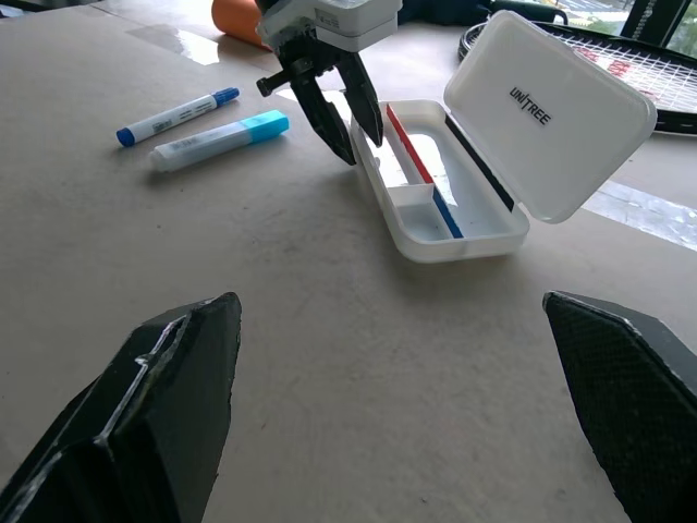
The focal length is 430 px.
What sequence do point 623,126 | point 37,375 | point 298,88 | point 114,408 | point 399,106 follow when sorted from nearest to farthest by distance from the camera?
point 114,408 < point 37,375 < point 623,126 < point 298,88 < point 399,106

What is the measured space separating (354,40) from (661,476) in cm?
25.7

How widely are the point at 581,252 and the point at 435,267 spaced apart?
0.335 feet

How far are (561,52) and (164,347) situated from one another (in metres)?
0.28

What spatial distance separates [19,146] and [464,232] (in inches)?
13.33

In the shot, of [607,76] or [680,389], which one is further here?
[607,76]

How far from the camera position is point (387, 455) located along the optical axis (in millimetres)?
175

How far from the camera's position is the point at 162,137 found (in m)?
0.35

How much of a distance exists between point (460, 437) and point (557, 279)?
125mm

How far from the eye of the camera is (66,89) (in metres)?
0.40

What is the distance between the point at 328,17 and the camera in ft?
0.84

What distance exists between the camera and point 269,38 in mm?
291

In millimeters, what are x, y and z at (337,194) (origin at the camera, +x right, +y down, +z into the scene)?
(-5, -49, 306)

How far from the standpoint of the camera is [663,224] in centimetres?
30.7

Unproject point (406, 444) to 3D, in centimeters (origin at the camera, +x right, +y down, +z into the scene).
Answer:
(2.6, 7.6, 18.0)

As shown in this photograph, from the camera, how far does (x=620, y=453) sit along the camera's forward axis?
7.3cm

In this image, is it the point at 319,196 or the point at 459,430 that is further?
the point at 319,196

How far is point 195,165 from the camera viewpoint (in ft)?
1.06

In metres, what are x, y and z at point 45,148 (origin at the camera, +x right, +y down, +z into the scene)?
(-0.230, -0.088, 0.327)

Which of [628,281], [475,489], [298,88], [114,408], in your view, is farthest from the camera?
[298,88]

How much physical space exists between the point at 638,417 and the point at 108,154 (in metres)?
0.36

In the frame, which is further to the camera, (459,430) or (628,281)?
(628,281)

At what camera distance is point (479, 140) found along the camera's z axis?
292 millimetres
